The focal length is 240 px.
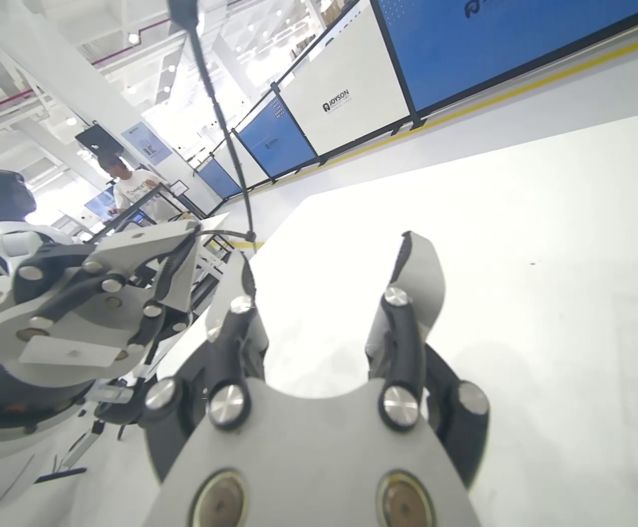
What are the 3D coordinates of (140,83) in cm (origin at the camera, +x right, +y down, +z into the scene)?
(-381.9, -349.1, 457.8)

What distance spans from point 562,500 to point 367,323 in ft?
0.580

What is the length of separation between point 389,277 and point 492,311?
0.117m

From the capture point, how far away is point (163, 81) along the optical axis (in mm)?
4762

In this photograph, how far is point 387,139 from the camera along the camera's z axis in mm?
2378

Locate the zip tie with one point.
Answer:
(230, 146)

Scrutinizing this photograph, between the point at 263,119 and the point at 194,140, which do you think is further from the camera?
the point at 194,140

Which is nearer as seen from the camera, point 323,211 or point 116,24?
point 323,211

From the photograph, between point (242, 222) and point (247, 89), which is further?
point (247, 89)

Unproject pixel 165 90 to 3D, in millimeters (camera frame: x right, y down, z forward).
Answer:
(-3457, -3510, 4813)

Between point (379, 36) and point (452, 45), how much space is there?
1.869ft

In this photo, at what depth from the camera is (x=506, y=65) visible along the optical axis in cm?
165.4

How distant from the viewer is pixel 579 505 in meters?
0.116

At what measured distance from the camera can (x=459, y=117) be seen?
73.43 inches

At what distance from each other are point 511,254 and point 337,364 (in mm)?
217

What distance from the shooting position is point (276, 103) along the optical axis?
2.771 meters

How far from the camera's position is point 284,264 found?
0.484m

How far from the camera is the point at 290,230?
0.593 m
